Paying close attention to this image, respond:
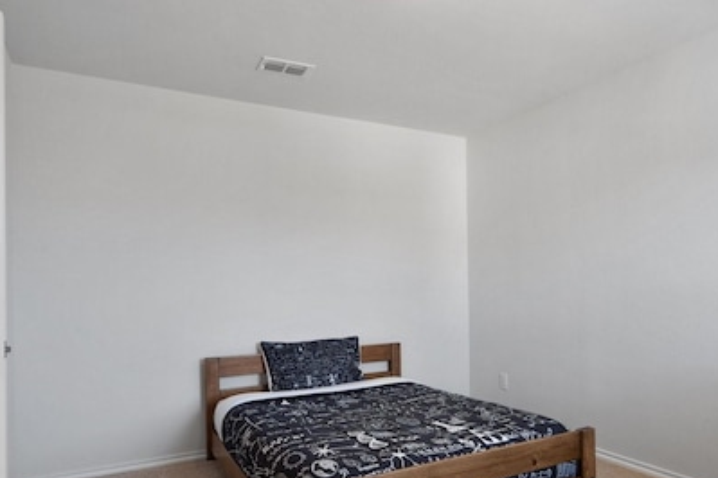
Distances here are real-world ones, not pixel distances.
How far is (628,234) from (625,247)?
8 cm

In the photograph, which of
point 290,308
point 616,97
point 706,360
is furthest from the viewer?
point 290,308

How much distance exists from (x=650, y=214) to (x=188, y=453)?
11.2 ft

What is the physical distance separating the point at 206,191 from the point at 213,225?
0.80 ft

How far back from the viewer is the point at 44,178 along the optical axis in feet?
11.6

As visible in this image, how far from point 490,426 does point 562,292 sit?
4.94 feet

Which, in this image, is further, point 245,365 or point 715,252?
point 245,365

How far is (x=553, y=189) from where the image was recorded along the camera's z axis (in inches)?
148

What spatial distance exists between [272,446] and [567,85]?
295cm

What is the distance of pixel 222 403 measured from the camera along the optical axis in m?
3.48

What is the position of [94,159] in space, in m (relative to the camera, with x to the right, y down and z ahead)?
(-1.66, -0.49, 3.66)

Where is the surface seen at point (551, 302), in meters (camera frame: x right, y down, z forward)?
(1.43, 0.48, 3.71)

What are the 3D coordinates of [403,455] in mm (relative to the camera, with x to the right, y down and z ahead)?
(196, 922, 2151)

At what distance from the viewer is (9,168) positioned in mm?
3472

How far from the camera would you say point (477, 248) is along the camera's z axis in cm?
458

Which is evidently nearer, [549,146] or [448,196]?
[549,146]

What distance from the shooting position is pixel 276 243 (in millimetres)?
4048

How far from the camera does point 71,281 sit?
353 centimetres

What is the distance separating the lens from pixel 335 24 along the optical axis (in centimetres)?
290

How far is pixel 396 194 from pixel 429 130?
0.66m

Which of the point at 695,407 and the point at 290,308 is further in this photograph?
the point at 290,308

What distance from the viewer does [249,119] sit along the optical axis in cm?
406

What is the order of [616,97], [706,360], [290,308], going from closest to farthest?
[706,360]
[616,97]
[290,308]
